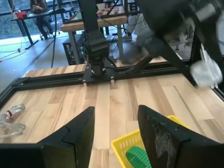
<question>How big is the depth gap between pixel 38,33 and pixel 98,105 (m)?</question>
<answer>3.71 m</answer>
<question>Compare the depth of pixel 50,23 and pixel 97,74. Which is farther?</question>
<answer>pixel 50,23</answer>
<question>Does pixel 14,47 sit beyond the 1.8 m mark from the camera? Answer yes or no.</question>
<answer>yes</answer>
<question>From this vantage point, how far off is pixel 33,26 (m)?</question>
<answer>4.08 m</answer>
<question>What's the distance between pixel 98,105 and pixel 133,115 (m)?</question>
<answer>0.12 m</answer>
<question>what is distance of pixel 133,115 to the camera
Report lengths in m.</question>
<answer>0.43 m</answer>
<question>Estimate, in the real 3D scene, the distance from pixel 97,74 to pixel 33,26. Report lengths in m.</question>
<answer>4.37 m</answer>
